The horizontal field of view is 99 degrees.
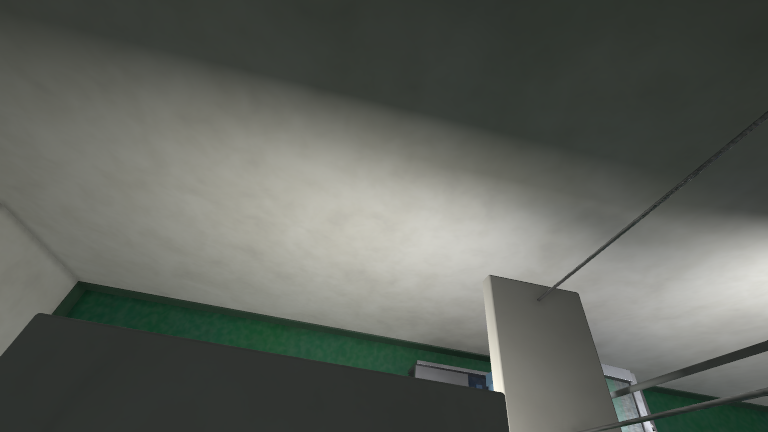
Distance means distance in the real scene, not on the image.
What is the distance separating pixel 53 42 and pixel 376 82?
3.568ft

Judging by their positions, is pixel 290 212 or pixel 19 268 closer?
pixel 290 212

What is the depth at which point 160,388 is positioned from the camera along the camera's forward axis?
0.46 meters

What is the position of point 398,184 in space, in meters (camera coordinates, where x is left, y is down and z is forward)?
(-0.062, -0.136, 1.433)

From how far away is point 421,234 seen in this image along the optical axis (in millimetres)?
1673

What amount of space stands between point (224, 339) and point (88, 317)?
38.98 inches

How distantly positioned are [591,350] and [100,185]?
2.15 meters

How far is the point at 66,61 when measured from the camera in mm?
1157

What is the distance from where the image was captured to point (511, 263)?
1780mm

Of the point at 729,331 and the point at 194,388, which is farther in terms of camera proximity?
the point at 729,331

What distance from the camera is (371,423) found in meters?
0.48

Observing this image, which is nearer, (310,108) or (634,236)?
(310,108)

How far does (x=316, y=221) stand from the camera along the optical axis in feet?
5.51

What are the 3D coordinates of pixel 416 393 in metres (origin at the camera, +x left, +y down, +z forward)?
(-0.051, 0.278, 0.520)

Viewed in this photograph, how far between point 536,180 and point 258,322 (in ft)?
7.70

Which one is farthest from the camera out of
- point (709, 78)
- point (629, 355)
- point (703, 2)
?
point (629, 355)

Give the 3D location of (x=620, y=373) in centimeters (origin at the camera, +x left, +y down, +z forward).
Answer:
(-106.1, 70.7, 149.2)

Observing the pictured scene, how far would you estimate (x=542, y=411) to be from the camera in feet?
2.42

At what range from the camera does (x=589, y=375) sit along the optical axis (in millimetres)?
814

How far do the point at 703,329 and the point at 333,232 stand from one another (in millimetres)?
2392

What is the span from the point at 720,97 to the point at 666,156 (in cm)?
23.0

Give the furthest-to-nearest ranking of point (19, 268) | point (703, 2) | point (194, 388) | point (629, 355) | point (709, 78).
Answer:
point (629, 355) → point (19, 268) → point (709, 78) → point (703, 2) → point (194, 388)

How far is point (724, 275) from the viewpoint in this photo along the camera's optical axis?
167.2 cm
